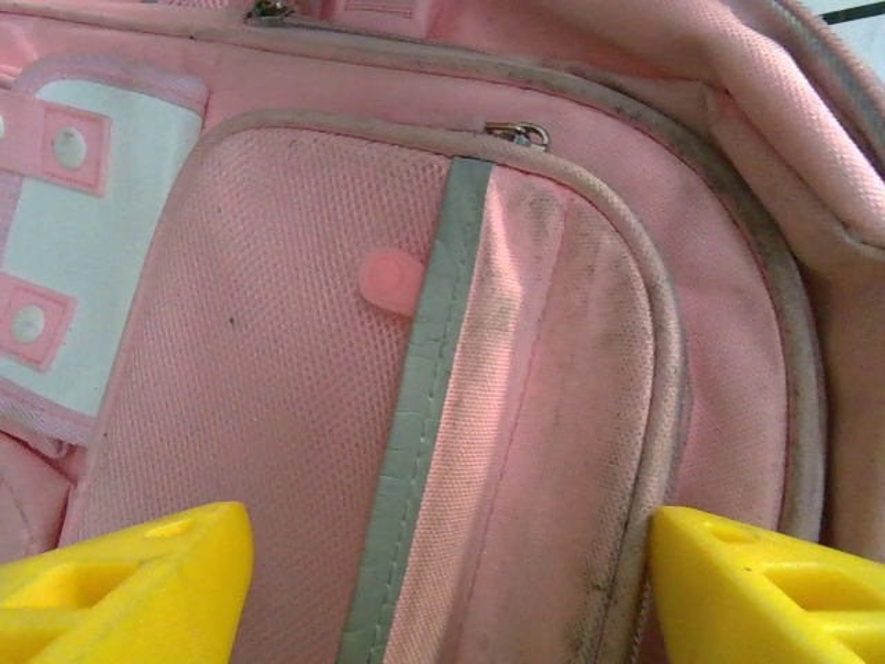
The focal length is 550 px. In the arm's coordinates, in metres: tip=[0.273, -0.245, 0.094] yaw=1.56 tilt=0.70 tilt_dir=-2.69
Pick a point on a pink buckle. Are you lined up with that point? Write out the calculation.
Pink buckle: pixel (57, 144)
Going straight down, the gripper lands at: (477, 518)
Offset right in the picture ≈ -0.146 m
Offset up in the picture ≈ 0.110 m
Picture right, in the arm's axes = (cos(yaw), sin(yaw)) = (cos(1.56), sin(1.56)) = (0.011, 1.000)
Picture up, in the arm's axes = (-sin(yaw), cos(yaw)) = (-1.000, 0.011)
Move = offset right × picture right + offset up × picture up = -0.146 × (0.011, 1.000) + 0.110 × (-1.000, 0.011) = (-0.112, -0.145) m
New position = tip + move = (0.273, -0.245) + (-0.112, -0.145) = (0.161, -0.390) m
Length of the move = √((-0.112)² + (-0.145)²) = 0.183 m
Lined up (within 0.02 m)? 0.183 ≥ 0.02, so no
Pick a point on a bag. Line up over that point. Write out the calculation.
Bag: pixel (457, 287)
Going straight down, the gripper lands at: (477, 518)
Offset right in the picture ≈ -0.001 m
Offset up in the picture ≈ 0.046 m
Picture right, in the arm's axes = (cos(yaw), sin(yaw)) = (cos(1.56), sin(1.56)) = (0.011, 1.000)
Picture up, in the arm's axes = (-sin(yaw), cos(yaw)) = (-1.000, 0.011)
Move = offset right × picture right + offset up × picture up = -0.001 × (0.011, 1.000) + 0.046 × (-1.000, 0.011) = (-0.046, 0.000) m
New position = tip + move = (0.273, -0.245) + (-0.046, 0.000) = (0.227, -0.245) m
Length of the move = √((-0.046)² + 0.000²) = 0.046 m
Lined up before moving (within 0.02 m)? 0.046 ≥ 0.02, so no
